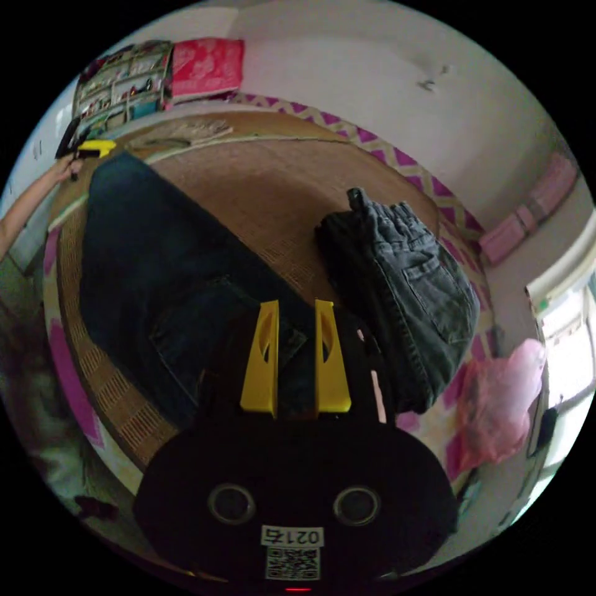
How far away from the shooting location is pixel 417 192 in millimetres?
1339

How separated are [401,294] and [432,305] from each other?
0.387ft

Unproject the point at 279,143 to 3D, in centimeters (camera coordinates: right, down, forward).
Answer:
(-9.7, -97.1, 82.3)

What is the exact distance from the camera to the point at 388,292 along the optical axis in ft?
0.99

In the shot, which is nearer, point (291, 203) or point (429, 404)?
point (429, 404)

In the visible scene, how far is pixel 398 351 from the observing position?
0.974 ft

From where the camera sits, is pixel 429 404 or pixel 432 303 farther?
pixel 432 303

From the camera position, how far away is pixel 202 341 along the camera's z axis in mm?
275

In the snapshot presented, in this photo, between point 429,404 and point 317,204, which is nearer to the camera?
point 429,404

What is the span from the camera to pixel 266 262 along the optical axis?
0.41m

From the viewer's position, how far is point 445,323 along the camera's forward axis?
31.7 cm

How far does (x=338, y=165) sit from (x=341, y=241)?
2.965 feet

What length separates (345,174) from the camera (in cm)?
84.7

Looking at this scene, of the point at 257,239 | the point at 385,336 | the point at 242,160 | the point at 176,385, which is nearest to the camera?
the point at 176,385

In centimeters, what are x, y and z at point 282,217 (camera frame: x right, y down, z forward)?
(-3.8, -25.4, 50.0)

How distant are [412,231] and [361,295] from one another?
267 mm

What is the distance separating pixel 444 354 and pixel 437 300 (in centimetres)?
14.1

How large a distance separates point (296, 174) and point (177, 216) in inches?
21.48

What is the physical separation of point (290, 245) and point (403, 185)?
157.7 cm

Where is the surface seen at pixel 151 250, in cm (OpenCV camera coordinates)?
(-33.3, -11.8, 31.8)

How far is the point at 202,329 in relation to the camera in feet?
0.93

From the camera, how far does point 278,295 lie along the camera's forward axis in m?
0.35

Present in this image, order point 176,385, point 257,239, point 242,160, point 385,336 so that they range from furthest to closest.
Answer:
1. point 242,160
2. point 257,239
3. point 385,336
4. point 176,385
